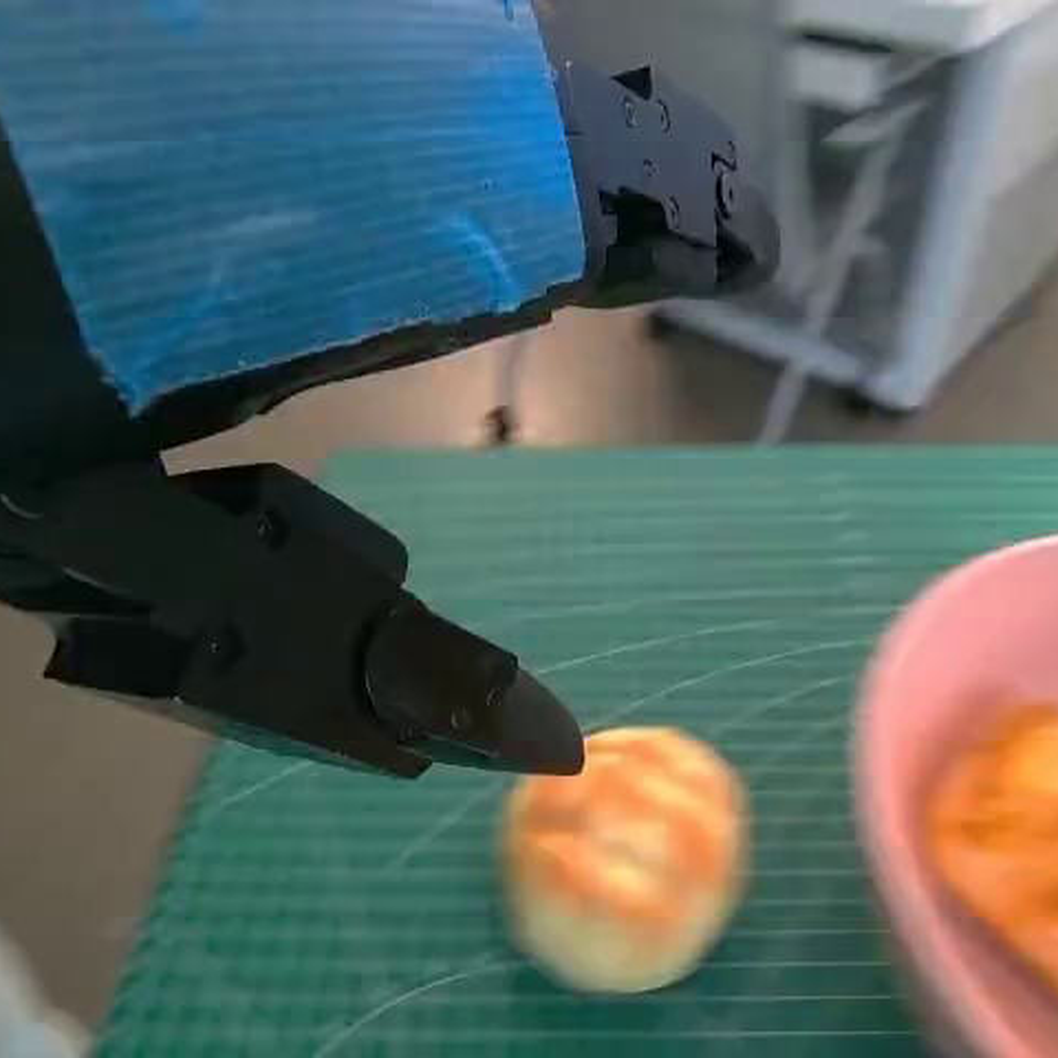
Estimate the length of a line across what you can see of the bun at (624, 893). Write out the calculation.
Real size ~ 7.4 cm
Endpoints: (624, 728), (624, 992)
Apparent size = 992 - 728 = 264 px
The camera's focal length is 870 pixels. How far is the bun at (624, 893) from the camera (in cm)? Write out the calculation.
Depth = focal length * real size / apparent size = 870 * 7.4 / 264 = 24.4 cm
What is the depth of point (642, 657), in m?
0.355
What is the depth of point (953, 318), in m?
1.266
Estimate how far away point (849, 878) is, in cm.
28.7
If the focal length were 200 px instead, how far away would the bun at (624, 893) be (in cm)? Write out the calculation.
Depth = focal length * real size / apparent size = 200 * 7.4 / 264 = 5.6 cm
